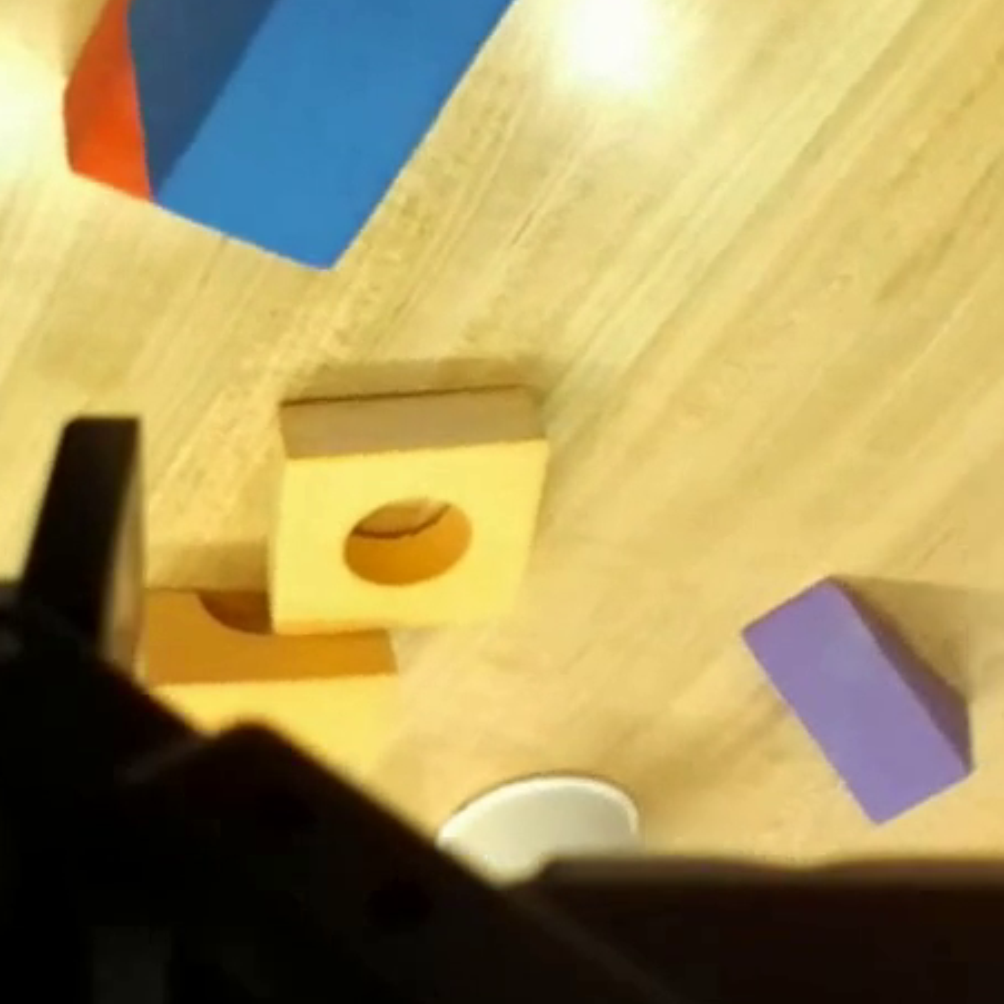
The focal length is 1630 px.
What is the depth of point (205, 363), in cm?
44.8
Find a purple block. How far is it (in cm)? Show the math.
Location: (880, 711)
Endpoints: (798, 595), (937, 791)
Size in pixels = √((937 - 798)² + (791 - 595)²) = 240 px
True size ≈ 7.6 cm
Distance = focal length · true size / size in pixels = 1630 · 7.6 / 240 = 51.6 cm
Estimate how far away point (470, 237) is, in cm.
43.2
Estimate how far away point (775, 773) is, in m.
0.598
